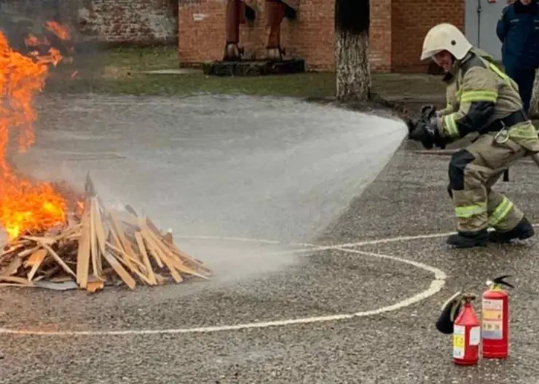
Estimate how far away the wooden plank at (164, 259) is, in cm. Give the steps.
Edge pixels: (142, 228), (179, 282)
Physical span ≈ 42.9 cm
Apparent span = √((179 - 142)² + (282 - 228)²) = 65 px
Focal length ≈ 1170 px
Distance = focal length · physical span / apparent span = 1170 · 42.9 / 65 = 772.2 cm
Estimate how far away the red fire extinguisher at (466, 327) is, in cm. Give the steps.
Edge pixels: (467, 298), (466, 365)
Physical span ≈ 32.0 cm
Apparent span = √((467 - 466)² + (365 - 298)²) = 67 px
Distance = focal length · physical span / apparent span = 1170 · 32.0 / 67 = 558.8 cm
